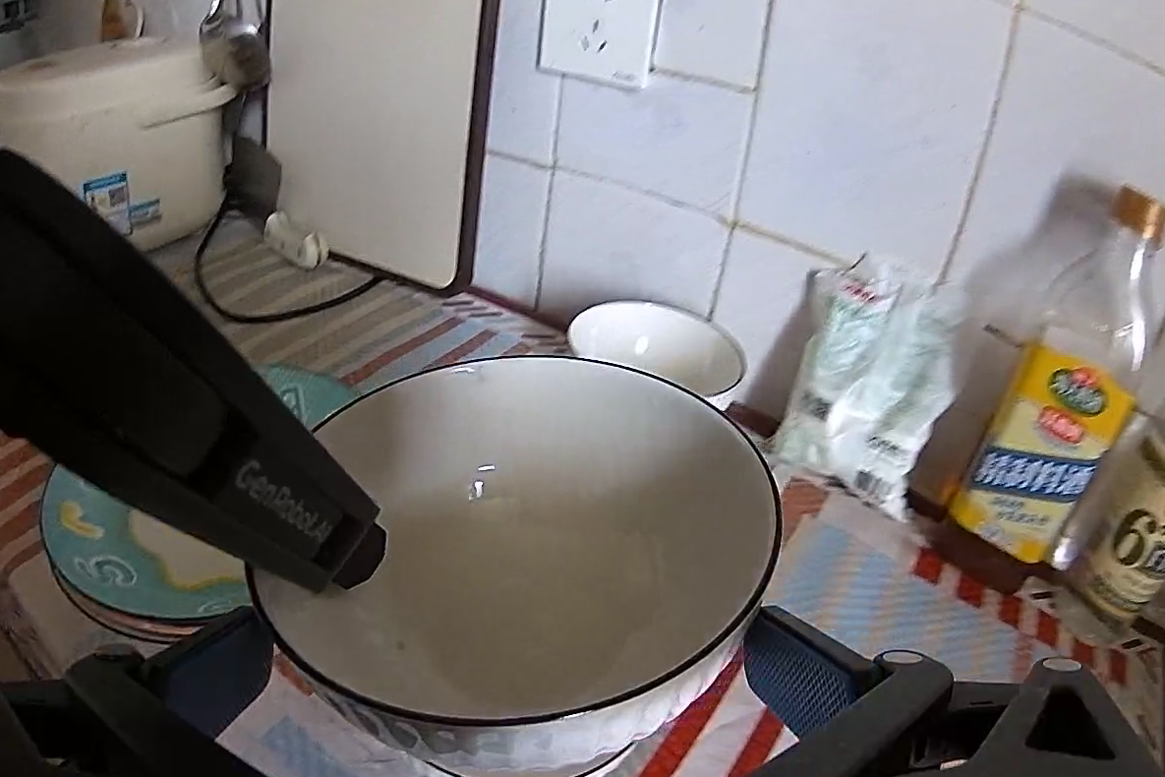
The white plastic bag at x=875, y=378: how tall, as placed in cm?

13.0cm

